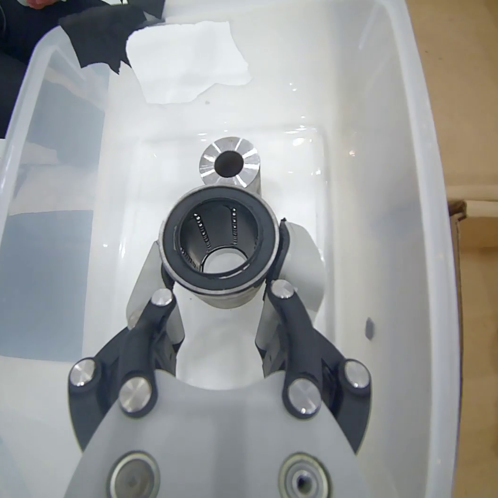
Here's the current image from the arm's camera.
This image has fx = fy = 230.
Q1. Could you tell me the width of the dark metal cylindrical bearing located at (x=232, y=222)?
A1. 5.2 centimetres

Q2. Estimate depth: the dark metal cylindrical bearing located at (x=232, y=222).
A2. 12.1 centimetres

